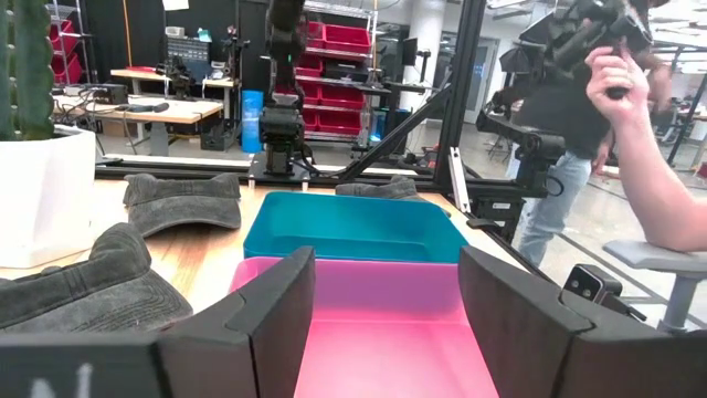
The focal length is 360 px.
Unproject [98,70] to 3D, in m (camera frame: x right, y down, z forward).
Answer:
(-2.869, -1.467, 3.935)

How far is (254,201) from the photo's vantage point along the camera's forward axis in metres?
0.68

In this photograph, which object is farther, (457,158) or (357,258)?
(457,158)

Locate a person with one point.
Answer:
(619, 123)

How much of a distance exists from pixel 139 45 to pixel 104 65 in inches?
17.57

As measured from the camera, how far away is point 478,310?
91mm

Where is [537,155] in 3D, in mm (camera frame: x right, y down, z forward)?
(442, -114, 869)

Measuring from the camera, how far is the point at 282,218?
0.53 meters

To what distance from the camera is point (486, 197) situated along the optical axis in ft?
2.85

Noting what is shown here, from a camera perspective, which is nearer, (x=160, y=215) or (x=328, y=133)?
(x=160, y=215)

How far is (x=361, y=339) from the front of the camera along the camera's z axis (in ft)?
1.18

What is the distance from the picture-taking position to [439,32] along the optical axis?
436.7 cm

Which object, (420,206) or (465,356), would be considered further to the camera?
(420,206)

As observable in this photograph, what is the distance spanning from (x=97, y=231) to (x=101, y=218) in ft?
0.17

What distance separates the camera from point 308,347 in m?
0.34

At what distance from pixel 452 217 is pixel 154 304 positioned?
55.0cm

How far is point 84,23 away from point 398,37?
3486 mm

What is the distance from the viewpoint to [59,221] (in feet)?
1.40
